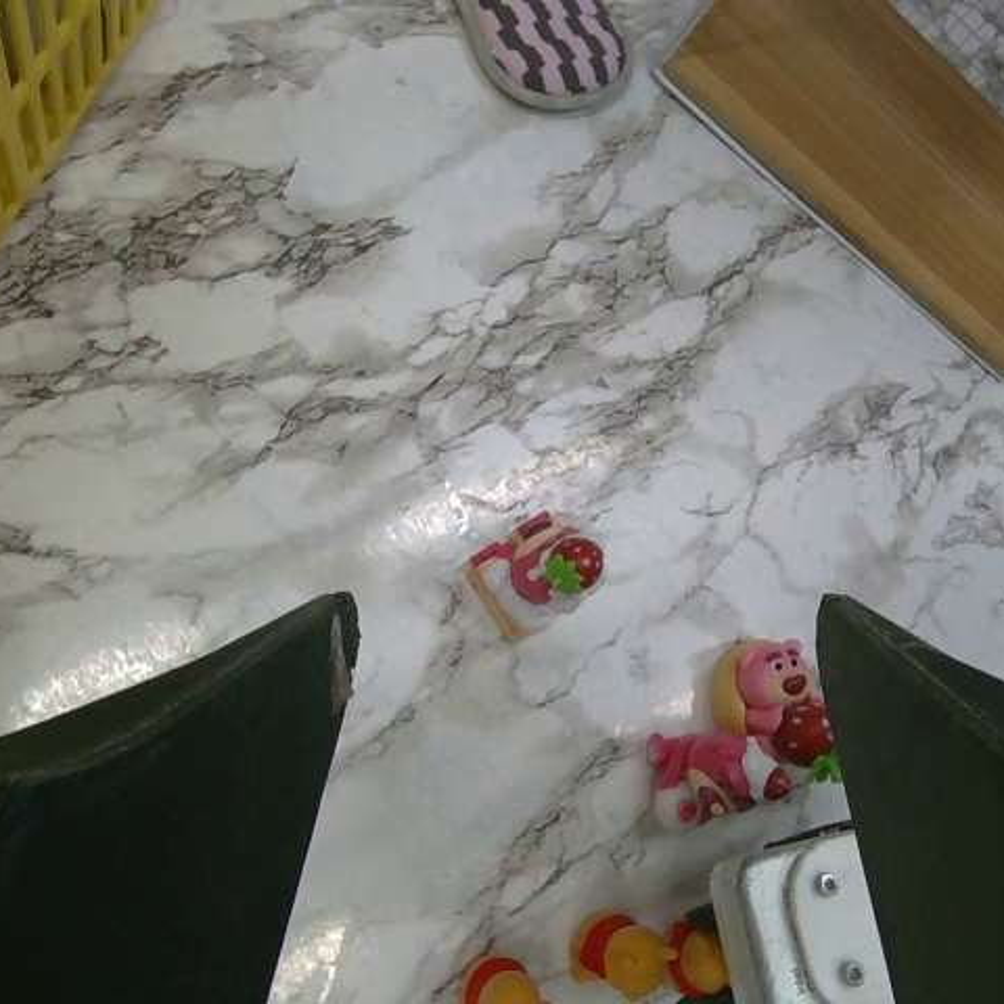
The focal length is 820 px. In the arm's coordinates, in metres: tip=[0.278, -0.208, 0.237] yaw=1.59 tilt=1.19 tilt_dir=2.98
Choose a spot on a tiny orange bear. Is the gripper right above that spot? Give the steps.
Tiny orange bear: pixel (620, 952)
Spot straight below the gripper: (389, 689)
Gap right in the image ≈ 0.091 m
Gap up in the image ≈ -0.102 m
Image right, in the arm's axes = (cos(yaw), sin(yaw)) = (cos(1.59), sin(1.59)) = (-0.019, 1.000)
Image up, in the arm's axes = (-sin(yaw), cos(yaw)) = (-1.000, -0.019)
Move = gap right × image right + gap up × image up = 0.091 × (-0.019, 1.000) + (-0.102) × (-1.000, -0.019) = (0.100, 0.093) m
New position = tip + move = (0.278, -0.208) + (0.100, 0.093) = (0.378, -0.115) m
Distance to move = √(0.100² + 0.093²) = 0.137 m
Lined up (within 0.02 m)? 0.137 ≥ 0.02, so no
